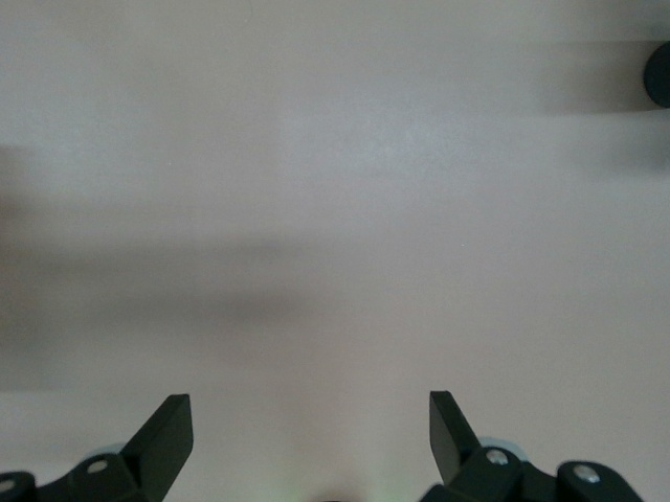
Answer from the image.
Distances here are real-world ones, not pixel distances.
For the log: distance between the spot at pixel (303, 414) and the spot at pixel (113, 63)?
0.609 metres
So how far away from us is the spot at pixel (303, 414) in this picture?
0.672 metres
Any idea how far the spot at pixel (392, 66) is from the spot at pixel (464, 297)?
0.367 metres
